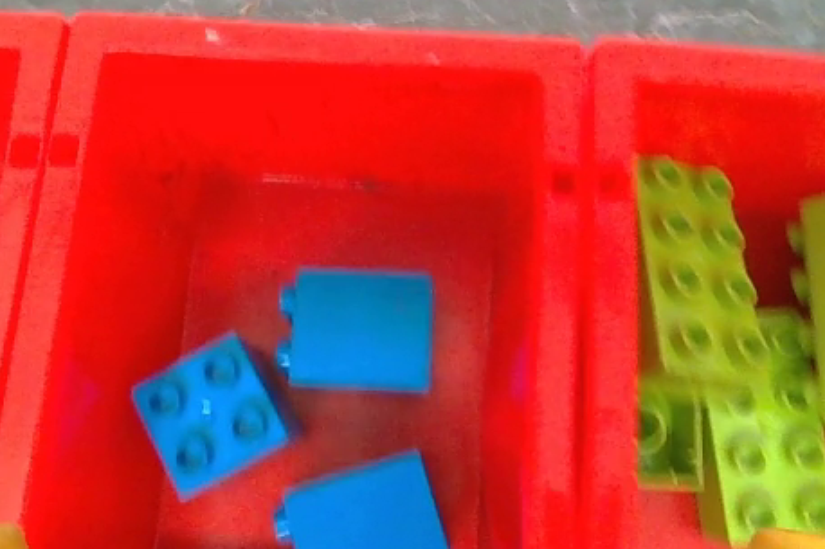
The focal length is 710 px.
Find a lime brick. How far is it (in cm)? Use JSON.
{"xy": [699, 335], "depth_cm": 17.2}
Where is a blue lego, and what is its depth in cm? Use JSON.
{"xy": [364, 528], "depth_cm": 18.3}
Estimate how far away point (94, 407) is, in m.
0.170
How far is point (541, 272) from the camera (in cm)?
15.1
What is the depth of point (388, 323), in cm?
19.2
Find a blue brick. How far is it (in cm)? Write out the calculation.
Pixel: (211, 416)
Edge pixels: (154, 445), (265, 384)
Size in pixels = sqrt((265 - 154)^2 + (445 - 384)^2) = 127 px
True size: about 3.2 cm
Depth = focal length * true size / size in pixels = 710 * 3.2 / 127 = 17.9 cm
